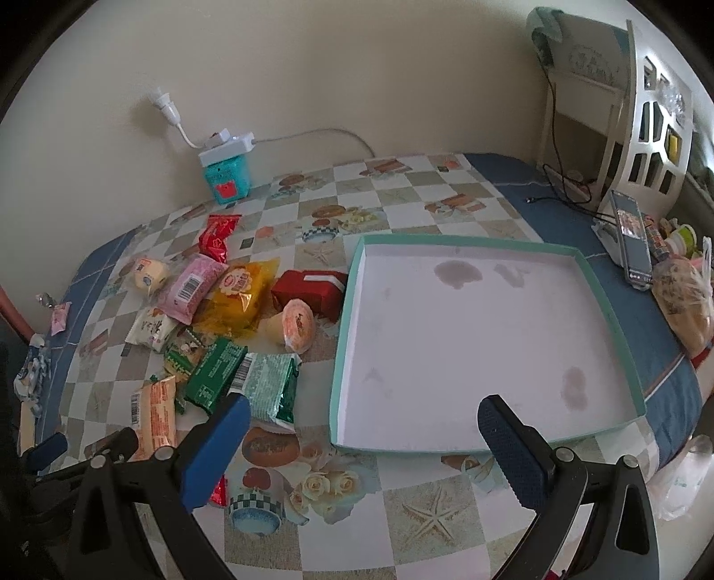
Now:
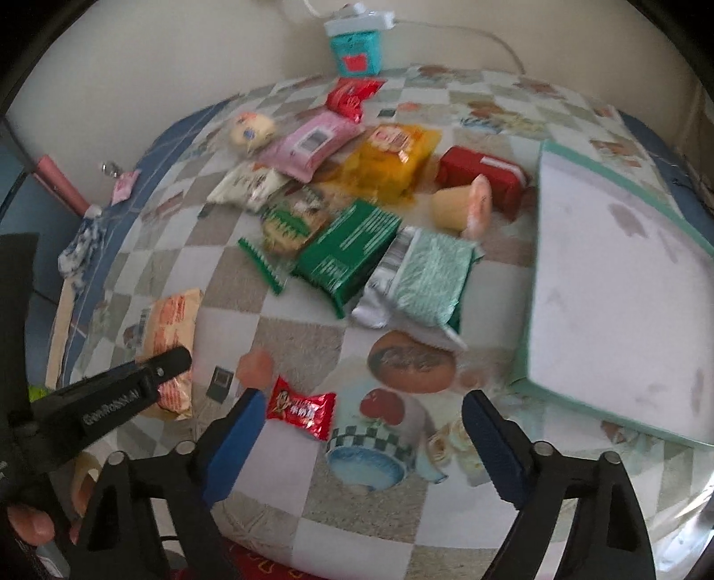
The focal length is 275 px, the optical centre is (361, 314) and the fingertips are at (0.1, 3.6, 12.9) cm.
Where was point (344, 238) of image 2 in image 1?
[211, 369]
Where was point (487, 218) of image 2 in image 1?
[307, 328]
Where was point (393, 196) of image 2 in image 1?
[241, 329]
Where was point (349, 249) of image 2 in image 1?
[214, 376]
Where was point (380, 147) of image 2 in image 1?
[226, 293]
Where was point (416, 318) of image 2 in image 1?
[256, 417]
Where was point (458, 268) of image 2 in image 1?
[279, 377]
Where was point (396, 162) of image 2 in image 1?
[238, 303]
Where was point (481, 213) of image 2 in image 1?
[299, 328]
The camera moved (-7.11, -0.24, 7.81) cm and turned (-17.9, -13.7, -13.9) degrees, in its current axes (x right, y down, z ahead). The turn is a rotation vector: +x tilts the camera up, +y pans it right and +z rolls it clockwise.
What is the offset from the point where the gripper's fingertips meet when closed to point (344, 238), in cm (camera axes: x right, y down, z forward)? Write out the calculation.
In image 1: (211, 369)
Lens distortion: too large to triangulate
Estimated depth: about 17.2 cm
Right of the camera: about -1.1 cm
Down from the camera: about -4.9 cm
Offset = (right, down, depth) - fingertips = (-1.1, -4.9, 17.2) - (0.1, 3.6, 12.9) = (-1.2, -8.5, 4.3) cm
Between the fingers? no
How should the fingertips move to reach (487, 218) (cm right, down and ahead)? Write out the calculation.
In image 1: (307, 328)
Lens distortion: too large to triangulate
Estimated depth: about 17.8 cm
Right of the camera: about 9.2 cm
Down from the camera: about -7.0 cm
Offset = (right, down, depth) - fingertips = (9.2, -7.0, 17.8) - (0.1, 3.6, 12.9) = (9.1, -10.6, 4.9) cm
Between the fingers? no
